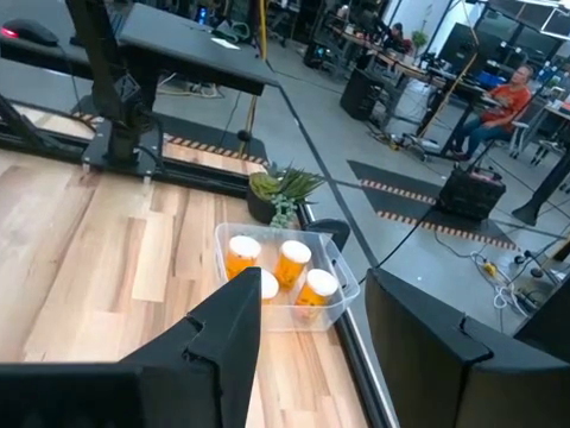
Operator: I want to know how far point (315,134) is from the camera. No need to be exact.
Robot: Estimated at 4.1 m.
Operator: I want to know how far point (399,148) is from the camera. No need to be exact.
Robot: Estimated at 4.8 m.
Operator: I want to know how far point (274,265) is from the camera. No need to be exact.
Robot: Estimated at 0.6 m.
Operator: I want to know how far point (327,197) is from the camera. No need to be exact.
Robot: Estimated at 3.0 m.
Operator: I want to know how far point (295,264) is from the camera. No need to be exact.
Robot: Estimated at 0.6 m.
